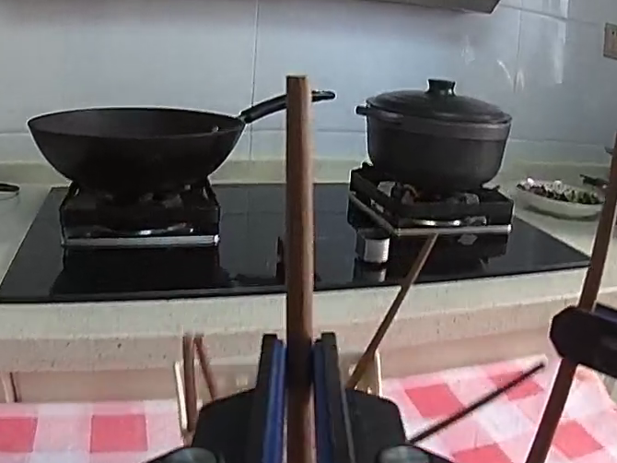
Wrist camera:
<question>If this photo were flipped vertically, which side would the black pot at (437, 141) be on, left or right? Answer in JSON.</question>
<answer>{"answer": "right"}</answer>
<question>In a horizontally flipped, selfie-style version of this photo, is the wok at (115, 149) on the right or left? Answer in JSON.</question>
<answer>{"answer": "right"}</answer>
<question>Pulling the black pot at (437, 141) toward the side edge of the photo it's closest to: left or right? Answer in JSON.</question>
<answer>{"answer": "right"}</answer>
